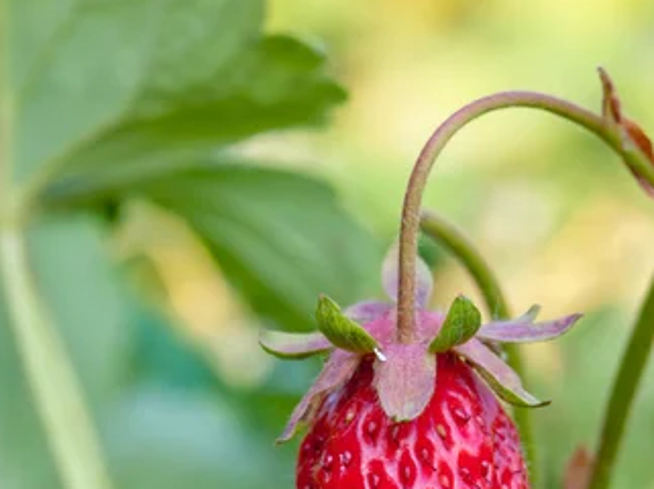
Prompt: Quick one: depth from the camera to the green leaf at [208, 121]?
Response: 0.187 m.

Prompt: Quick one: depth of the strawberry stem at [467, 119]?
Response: 0.138 m.

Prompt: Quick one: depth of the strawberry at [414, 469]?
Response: 0.144 m.

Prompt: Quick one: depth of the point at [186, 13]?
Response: 0.176 m.

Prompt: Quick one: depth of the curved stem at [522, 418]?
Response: 0.158 m.

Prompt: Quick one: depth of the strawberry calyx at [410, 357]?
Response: 0.142 m.

